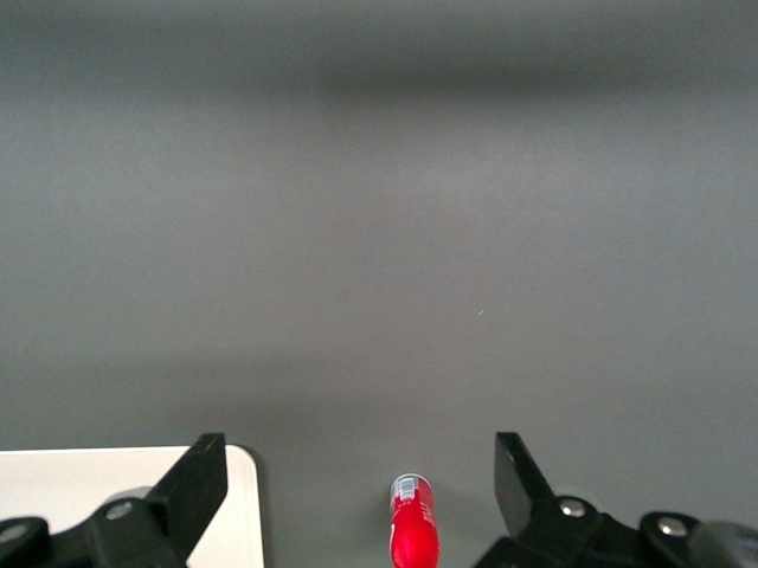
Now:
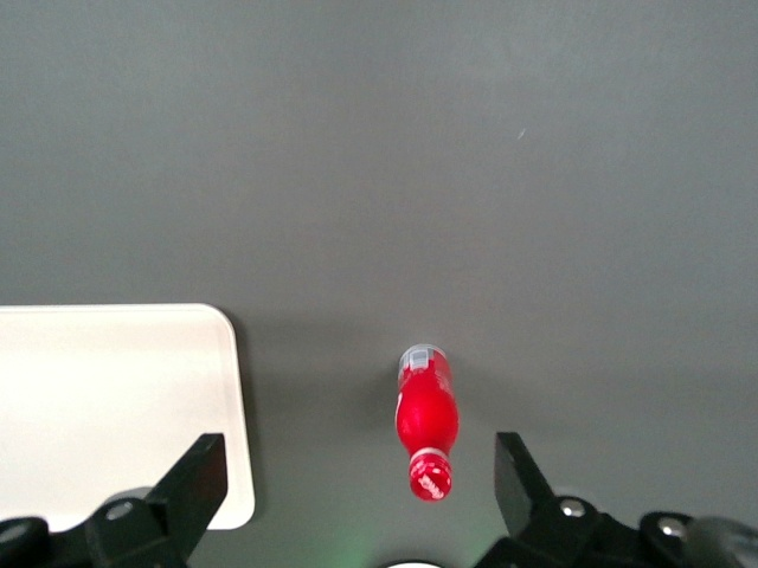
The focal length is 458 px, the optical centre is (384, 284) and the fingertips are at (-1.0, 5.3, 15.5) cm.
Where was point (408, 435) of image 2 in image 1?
[400, 565]
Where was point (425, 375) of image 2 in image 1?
[412, 506]
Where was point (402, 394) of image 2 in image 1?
[394, 524]
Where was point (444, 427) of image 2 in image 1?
[429, 558]
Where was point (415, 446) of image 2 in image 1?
out of view
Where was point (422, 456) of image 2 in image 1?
out of view
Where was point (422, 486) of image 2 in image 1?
out of view
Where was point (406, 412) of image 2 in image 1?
[398, 542]
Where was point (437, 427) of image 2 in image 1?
[423, 558]
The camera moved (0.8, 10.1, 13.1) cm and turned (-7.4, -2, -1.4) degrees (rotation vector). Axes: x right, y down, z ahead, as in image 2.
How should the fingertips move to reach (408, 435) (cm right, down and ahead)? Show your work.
In image 1: (400, 565)
Lens distortion: small
Corrected for the turn = (400, 565) rotated by (7.4, 2, 1.4) degrees = (409, 490)
Parallax in y = 490 - 435 = 55 px
Pixels from centre = 490 - 284 = 206 px
Depth = (focal length * move down - pixels from centre * move ahead) / parallax = (458 * 10.1 - 206 * 13.1) / 55 = (4625.8 - 2698.6) / 55 = 1927.2 / 55 = 35.0 cm
Right of the camera = (x - centre x) * depth / focal length = (408 - 384) * 35.0 / 458 = 1.8 cm
Down from the camera = (y - centre y) * depth / focal length = (435 - 284) * 35.0 / 458 = 11.5 cm
From the fingertips = (right, down, depth) - fingertips = (1.8, 11.5, 35.0) - (-1.0, 5.3, 15.5) = (2.8, 6.2, 19.5) cm
Is that point where the fingertips would close? no
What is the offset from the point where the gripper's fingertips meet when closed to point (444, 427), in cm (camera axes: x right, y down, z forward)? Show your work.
In image 1: (429, 558)
Lens distortion: small
Corrected for the turn = (429, 558) rotated by (7.4, 2, 1.4) degrees = (436, 485)
Parallax in y = 485 - 427 = 58 px
Pixels from centre = 485 - 284 = 201 px
Depth = (focal length * move down - pixels from centre * move ahead) / parallax = (458 * 10.1 - 201 * 13.1) / 58 = (4625.8 - 2633.1) / 58 = 1992.7 / 58 = 34.4 cm
Right of the camera = (x - centre x) * depth / focal length = (444 - 384) * 34.4 / 458 = 4.5 cm
Down from the camera = (y - centre y) * depth / focal length = (427 - 284) * 34.4 / 458 = 10.7 cm
From the fingertips = (right, down, depth) - fingertips = (4.5, 10.7, 34.4) - (-1.0, 5.3, 15.5) = (5.5, 5.4, 18.9) cm
Is that point where the fingertips would close? no
